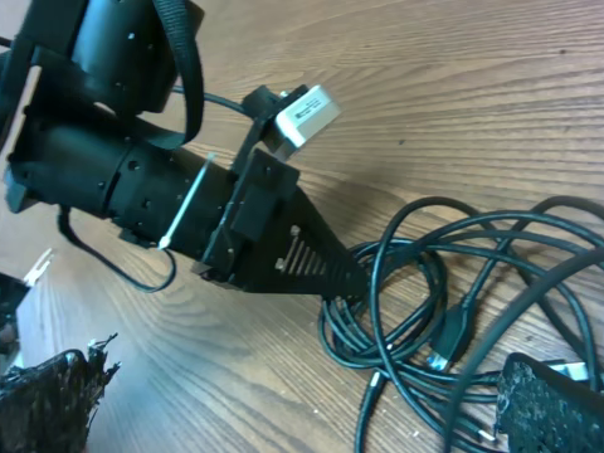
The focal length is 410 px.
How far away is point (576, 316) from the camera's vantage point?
0.190 m

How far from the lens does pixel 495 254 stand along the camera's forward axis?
221 mm

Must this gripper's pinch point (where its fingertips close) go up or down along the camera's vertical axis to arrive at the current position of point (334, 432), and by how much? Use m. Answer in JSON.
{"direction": "down", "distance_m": 0.089}

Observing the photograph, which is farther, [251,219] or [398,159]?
[398,159]

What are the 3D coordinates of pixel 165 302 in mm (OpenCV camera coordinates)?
(-147, 82, 440)

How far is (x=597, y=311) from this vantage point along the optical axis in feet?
0.622

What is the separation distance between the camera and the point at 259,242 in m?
0.221

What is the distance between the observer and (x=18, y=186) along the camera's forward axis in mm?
207

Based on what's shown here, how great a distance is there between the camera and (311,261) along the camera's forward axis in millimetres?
244

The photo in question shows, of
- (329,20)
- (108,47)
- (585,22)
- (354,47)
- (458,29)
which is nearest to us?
(108,47)

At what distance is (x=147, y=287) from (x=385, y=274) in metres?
0.309

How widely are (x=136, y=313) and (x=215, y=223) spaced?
309 mm

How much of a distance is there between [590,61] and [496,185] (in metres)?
0.098

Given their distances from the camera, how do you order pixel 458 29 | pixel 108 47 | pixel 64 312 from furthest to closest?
pixel 64 312 → pixel 458 29 → pixel 108 47

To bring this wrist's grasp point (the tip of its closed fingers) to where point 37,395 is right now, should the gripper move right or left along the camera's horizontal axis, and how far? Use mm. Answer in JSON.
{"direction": "left", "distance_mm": 48}

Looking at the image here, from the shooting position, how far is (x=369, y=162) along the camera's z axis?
0.340m

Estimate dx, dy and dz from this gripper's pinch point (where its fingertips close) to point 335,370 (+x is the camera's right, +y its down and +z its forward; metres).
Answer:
(0.022, 0.059, 0.170)

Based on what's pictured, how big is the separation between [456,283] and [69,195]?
0.714 ft

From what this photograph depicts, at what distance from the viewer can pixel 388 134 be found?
0.342 meters

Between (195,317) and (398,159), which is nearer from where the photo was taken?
(398,159)

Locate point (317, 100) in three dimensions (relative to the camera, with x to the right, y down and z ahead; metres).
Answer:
(0.009, -0.076, 0.243)

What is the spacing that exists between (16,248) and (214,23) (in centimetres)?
59.8

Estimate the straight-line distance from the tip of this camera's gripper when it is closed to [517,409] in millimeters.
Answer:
48

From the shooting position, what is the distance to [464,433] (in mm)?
202

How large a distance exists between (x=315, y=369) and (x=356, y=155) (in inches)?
7.14

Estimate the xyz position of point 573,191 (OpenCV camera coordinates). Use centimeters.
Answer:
(14.9, -1.9, 22.3)

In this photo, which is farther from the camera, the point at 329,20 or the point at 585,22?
the point at 329,20
